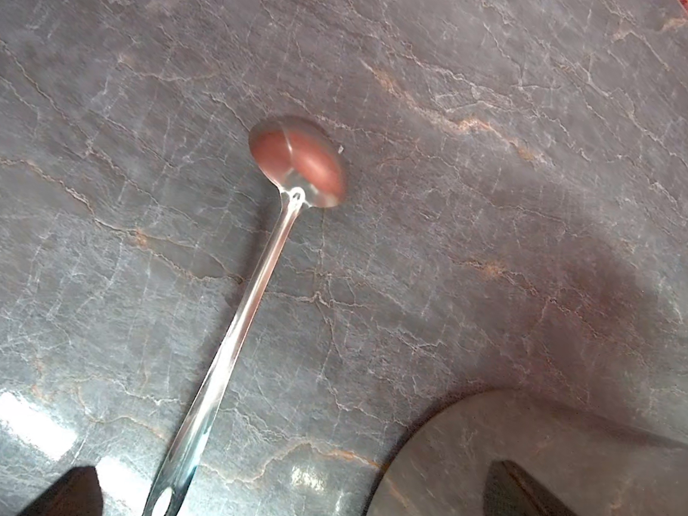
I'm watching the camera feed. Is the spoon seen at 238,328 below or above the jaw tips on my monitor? above
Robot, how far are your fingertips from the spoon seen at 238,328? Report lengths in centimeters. 15.8
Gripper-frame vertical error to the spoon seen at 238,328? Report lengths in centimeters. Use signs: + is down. 6.3
